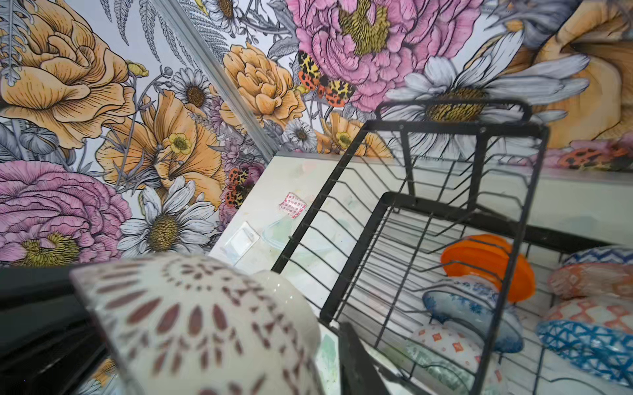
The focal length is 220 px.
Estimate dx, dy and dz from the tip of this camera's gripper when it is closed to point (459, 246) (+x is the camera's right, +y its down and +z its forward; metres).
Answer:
(0.227, 0.002, 0.242)

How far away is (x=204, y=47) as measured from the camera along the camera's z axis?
64.4cm

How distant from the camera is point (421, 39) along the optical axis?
14.96 inches

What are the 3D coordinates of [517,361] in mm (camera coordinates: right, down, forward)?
(280, 191, 297)

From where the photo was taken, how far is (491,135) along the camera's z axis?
0.255 m

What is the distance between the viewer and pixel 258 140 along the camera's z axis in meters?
0.868

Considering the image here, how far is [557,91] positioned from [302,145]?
625mm

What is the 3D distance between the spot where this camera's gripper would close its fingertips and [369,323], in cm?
37.1

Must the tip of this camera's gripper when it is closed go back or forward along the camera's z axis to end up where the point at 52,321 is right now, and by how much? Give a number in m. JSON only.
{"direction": "back", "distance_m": 0.026}

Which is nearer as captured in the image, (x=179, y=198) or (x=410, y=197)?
(x=410, y=197)

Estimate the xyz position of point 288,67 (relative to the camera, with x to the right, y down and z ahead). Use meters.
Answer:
(-0.056, -0.340, 0.567)

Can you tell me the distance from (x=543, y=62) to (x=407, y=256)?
350 mm

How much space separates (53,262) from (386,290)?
733 millimetres

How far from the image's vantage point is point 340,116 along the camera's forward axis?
60.8 centimetres

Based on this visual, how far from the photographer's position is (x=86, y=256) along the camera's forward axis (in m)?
0.540

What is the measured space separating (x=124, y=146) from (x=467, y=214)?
76.8cm

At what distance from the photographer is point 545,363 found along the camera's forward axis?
28.6 centimetres

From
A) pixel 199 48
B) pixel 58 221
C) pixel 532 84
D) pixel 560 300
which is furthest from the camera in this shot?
pixel 199 48

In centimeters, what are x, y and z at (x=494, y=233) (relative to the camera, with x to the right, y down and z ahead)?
(32.2, 3.9, 38.8)

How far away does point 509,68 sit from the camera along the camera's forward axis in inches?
13.90

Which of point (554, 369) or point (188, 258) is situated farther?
point (554, 369)

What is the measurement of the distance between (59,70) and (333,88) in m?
0.578

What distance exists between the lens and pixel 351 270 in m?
0.440

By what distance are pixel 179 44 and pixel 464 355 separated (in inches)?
34.31

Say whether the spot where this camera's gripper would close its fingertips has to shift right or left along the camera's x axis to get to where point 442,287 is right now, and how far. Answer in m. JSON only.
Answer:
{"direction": "right", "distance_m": 0.186}

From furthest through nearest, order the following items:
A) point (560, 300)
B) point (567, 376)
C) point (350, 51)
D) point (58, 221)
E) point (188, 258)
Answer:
point (58, 221), point (350, 51), point (560, 300), point (567, 376), point (188, 258)

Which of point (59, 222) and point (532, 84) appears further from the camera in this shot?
point (59, 222)
